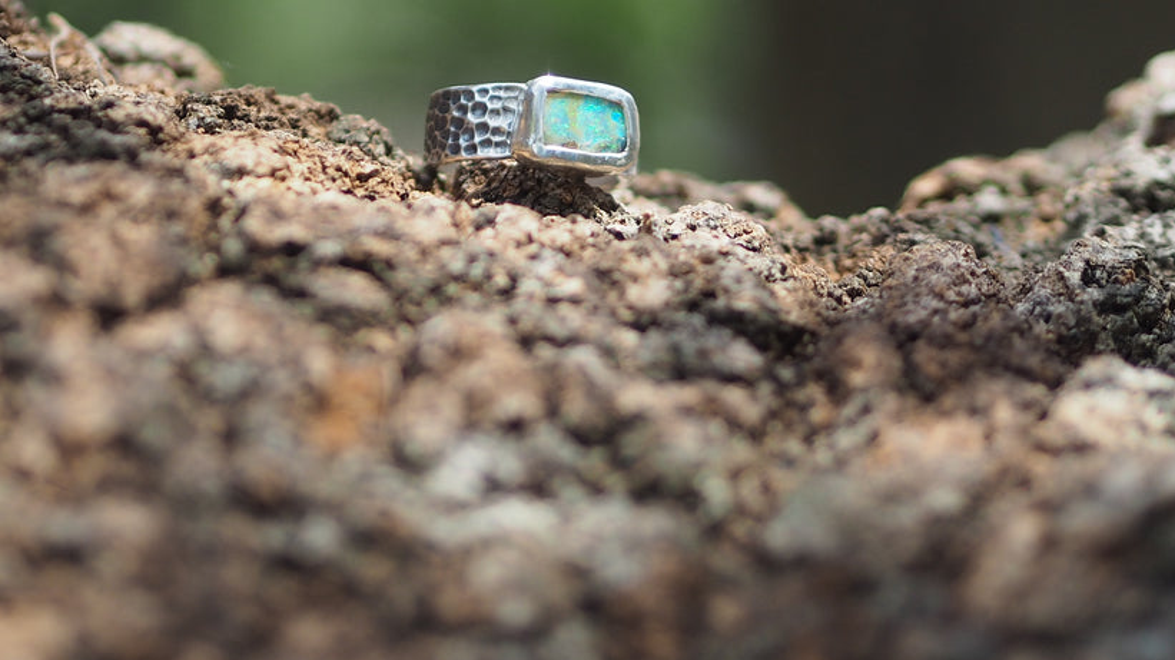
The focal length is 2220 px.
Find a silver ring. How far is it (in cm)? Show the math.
Location: (537, 123)
Edges: (427, 120), (640, 128)
Size in the image = √((640 − 427)² + (128 − 120)²) = 213 px
True size ≈ 2.1 cm
Depth = focal length × true size / size in the image = 2220 × 2.1 / 213 = 21.9 cm
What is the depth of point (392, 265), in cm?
17.8
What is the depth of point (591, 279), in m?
0.18
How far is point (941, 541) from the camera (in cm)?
15.7
